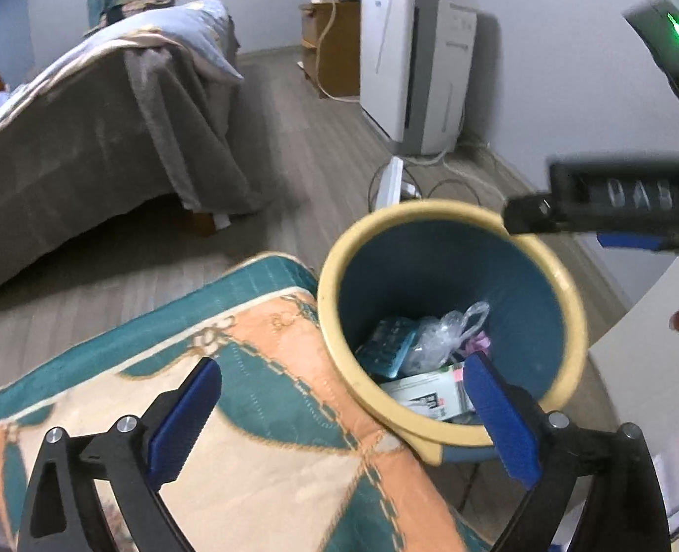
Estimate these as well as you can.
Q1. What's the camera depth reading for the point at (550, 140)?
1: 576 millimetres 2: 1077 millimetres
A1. 1

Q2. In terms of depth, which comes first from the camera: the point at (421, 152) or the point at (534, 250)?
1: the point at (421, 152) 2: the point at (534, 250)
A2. 2

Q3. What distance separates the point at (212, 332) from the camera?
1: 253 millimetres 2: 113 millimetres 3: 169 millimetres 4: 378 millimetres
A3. 1

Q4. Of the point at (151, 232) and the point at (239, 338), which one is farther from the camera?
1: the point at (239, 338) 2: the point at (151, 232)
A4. 2

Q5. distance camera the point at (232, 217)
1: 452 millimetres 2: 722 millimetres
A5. 2

